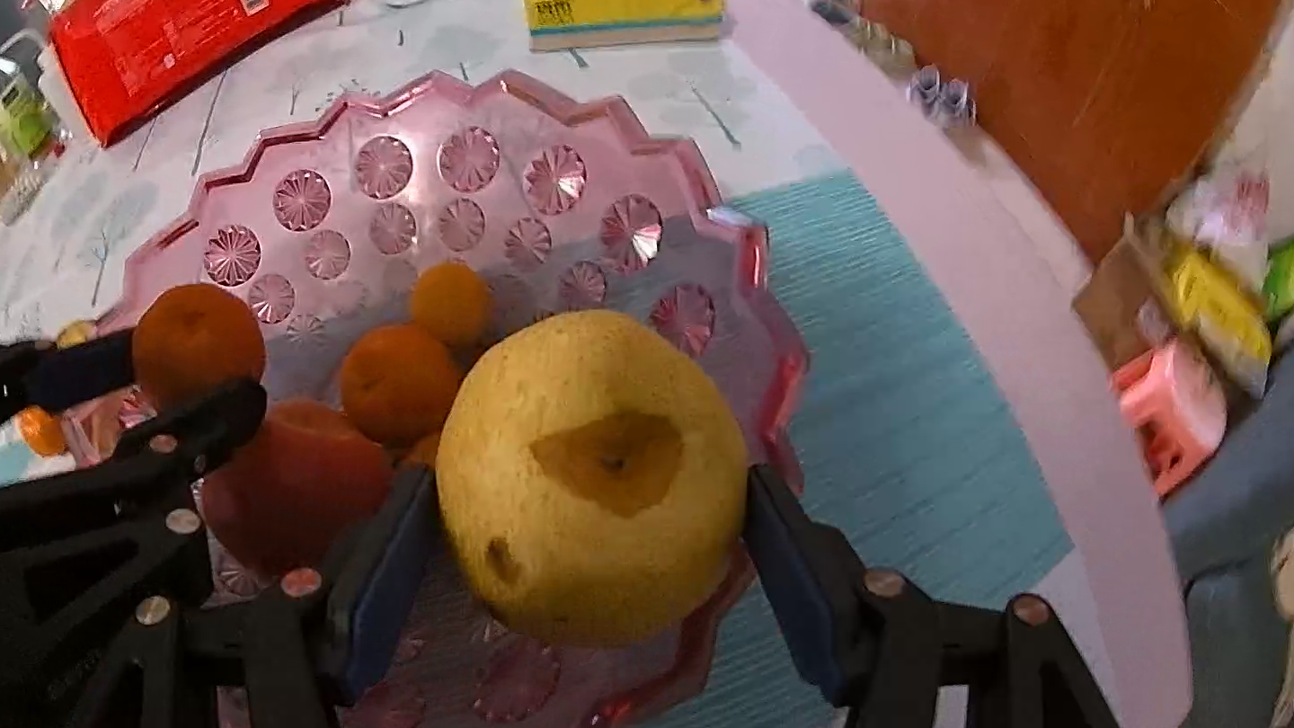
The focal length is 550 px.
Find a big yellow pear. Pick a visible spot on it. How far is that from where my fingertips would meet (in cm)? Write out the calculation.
Where the fingertips would meet: at (595, 478), depth: about 12.9 cm
Big yellow pear: at (590, 465), depth: about 9.8 cm
Forward = object depth - fingertip depth = 9.8 - 12.9 = -3.1 cm
Right of the fingertips: about -0.1 cm
Down from the fingertips: about -1.2 cm
Total distance = sqrt(forward^2 + right^2 + down^2) = sqrt((-3.1)^2 + (-0.1)^2 + (-1.2)^2) = 3.3 cm
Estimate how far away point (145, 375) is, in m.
0.121
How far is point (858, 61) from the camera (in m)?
0.336
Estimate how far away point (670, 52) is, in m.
0.342
